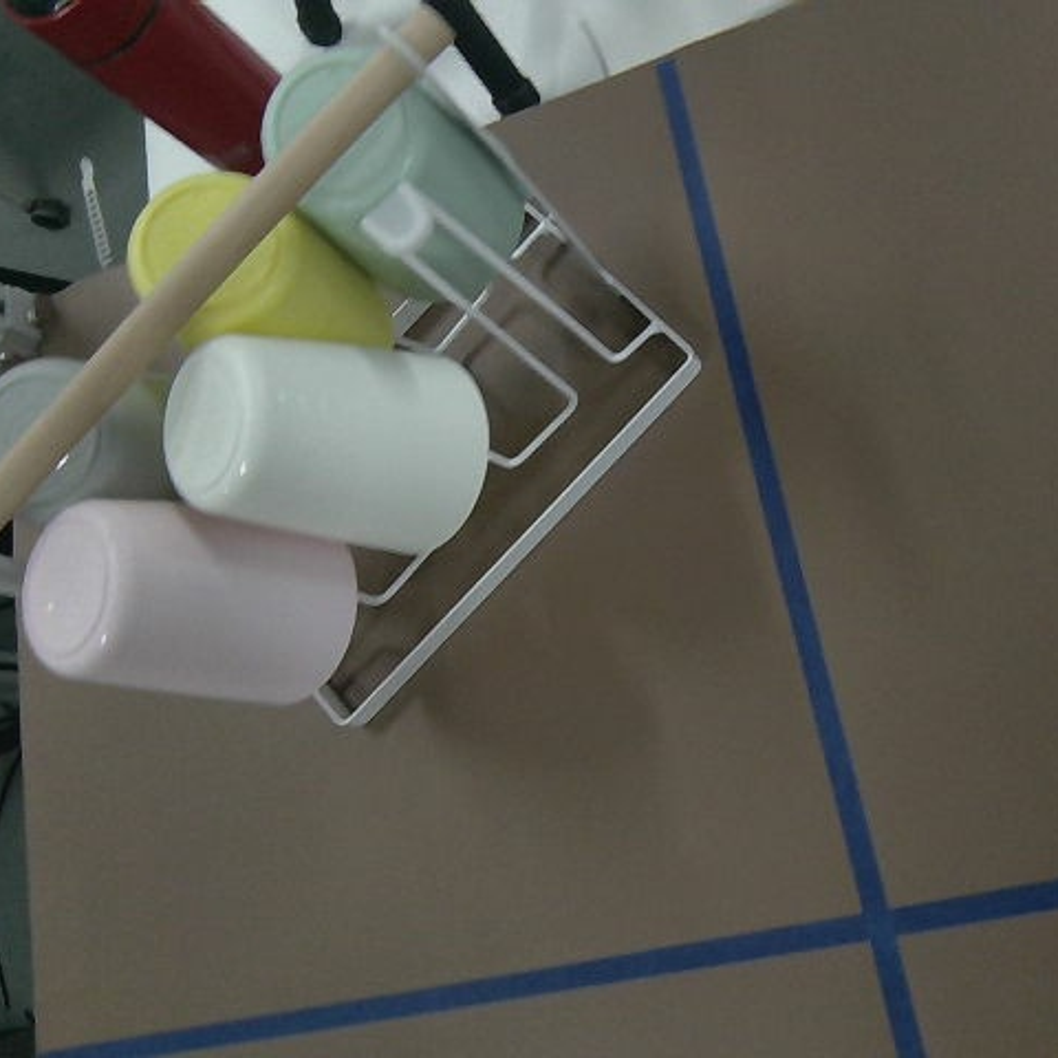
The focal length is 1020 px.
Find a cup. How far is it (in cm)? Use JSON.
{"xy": [342, 441], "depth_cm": 32.8}
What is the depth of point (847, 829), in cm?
39.1
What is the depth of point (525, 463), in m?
0.461
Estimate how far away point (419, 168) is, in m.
0.327
